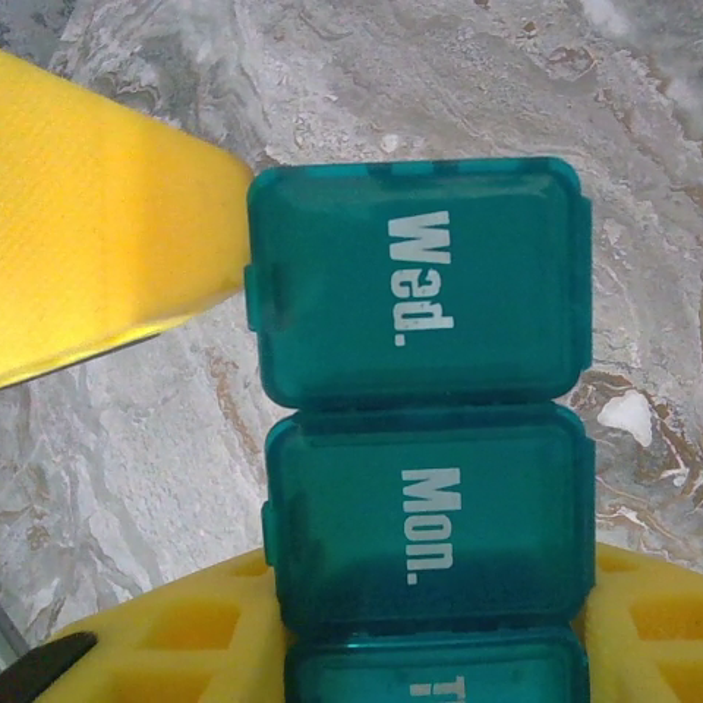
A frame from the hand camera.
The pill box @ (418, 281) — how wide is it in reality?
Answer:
2.8 cm
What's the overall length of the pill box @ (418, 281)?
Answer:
4.0 cm
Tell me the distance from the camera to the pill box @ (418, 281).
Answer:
6.6 cm
